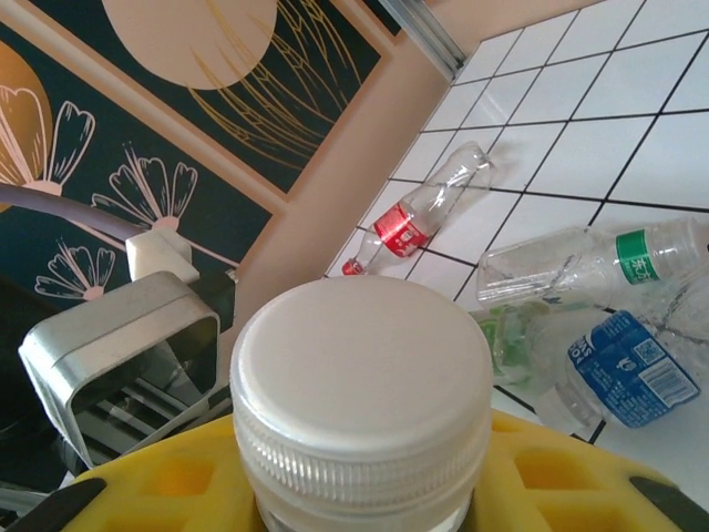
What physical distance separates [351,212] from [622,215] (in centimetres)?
50.4

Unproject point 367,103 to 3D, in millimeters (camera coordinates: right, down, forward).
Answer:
(24, -305, 798)

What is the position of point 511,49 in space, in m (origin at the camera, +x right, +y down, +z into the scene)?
(0.246, -0.347, 0.680)

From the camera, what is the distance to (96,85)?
61.5 cm

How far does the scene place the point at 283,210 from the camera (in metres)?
0.77

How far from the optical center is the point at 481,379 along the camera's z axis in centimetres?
5.8

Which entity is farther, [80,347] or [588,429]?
[588,429]

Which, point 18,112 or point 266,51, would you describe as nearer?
point 18,112

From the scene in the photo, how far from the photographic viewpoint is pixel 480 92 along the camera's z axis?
0.68 m

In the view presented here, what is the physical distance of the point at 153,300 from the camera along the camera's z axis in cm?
12.0

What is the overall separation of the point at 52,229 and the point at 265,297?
1.108 ft

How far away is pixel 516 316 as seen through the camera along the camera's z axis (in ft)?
1.17

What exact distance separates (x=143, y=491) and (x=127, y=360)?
6.7 cm

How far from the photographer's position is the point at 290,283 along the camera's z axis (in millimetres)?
801

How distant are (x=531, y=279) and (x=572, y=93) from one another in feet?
0.97

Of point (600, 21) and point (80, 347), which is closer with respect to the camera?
point (80, 347)

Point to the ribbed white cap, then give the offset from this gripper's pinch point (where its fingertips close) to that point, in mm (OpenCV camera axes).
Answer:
(360, 367), offset (-1, -21, -33)

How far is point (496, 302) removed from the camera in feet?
1.22
